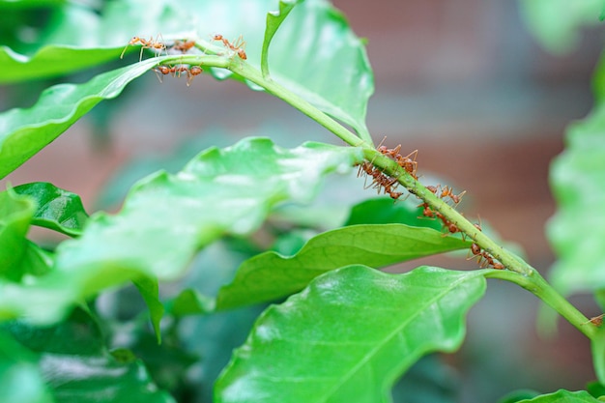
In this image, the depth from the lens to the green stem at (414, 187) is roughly 17.9 centimeters.
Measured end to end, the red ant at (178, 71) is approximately 1.0 centimeters.
